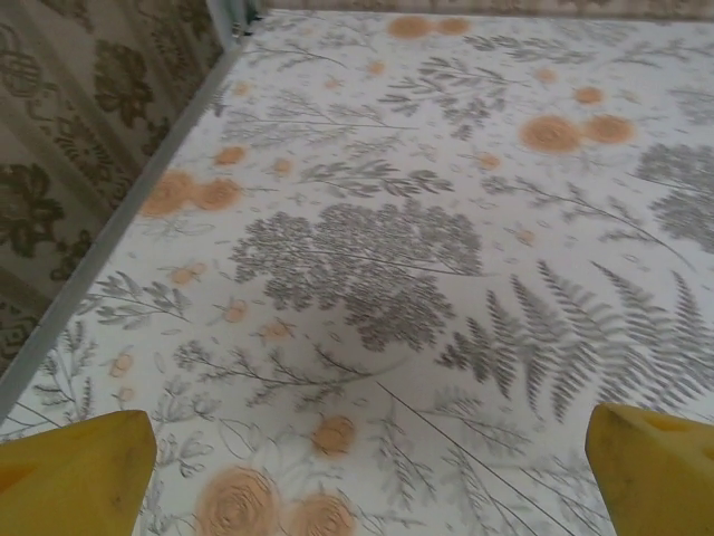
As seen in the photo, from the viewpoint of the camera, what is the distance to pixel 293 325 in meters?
0.249

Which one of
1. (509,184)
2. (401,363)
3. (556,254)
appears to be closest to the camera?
(401,363)

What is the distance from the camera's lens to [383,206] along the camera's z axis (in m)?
0.290

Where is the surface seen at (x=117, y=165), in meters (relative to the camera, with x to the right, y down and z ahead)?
(-0.213, -0.090, 0.377)

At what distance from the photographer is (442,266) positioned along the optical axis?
26.0 centimetres

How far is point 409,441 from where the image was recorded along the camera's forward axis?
0.209 metres

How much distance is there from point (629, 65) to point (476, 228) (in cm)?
21.0

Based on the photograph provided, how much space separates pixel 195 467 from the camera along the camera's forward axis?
212 millimetres

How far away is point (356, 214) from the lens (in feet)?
0.945

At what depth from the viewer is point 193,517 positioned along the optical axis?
200 mm

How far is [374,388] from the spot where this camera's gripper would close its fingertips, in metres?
0.134

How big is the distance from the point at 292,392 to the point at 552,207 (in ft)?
0.641

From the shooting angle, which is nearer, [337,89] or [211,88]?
[337,89]

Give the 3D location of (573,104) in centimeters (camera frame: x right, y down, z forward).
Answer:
(16.1, -12.4, 32.6)

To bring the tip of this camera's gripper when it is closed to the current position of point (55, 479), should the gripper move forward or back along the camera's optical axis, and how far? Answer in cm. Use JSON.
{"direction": "back", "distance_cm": 2.7}

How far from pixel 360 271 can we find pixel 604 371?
140 mm

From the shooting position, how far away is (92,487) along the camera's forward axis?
7.5cm

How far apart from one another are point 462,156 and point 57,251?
0.315m

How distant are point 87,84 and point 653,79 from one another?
1.441 ft

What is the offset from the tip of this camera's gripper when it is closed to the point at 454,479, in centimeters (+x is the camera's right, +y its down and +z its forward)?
(4.1, 6.3, 10.5)

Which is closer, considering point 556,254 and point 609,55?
point 556,254

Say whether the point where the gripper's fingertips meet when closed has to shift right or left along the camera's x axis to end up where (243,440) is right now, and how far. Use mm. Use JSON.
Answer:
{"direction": "left", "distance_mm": 60}

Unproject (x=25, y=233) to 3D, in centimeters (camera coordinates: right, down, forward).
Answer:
(-24.0, -2.5, 30.7)

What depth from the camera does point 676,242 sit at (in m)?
0.254

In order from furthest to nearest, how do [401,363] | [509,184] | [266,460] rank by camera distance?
[509,184] → [401,363] → [266,460]

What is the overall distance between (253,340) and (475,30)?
0.336 metres

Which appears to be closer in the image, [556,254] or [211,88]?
[556,254]
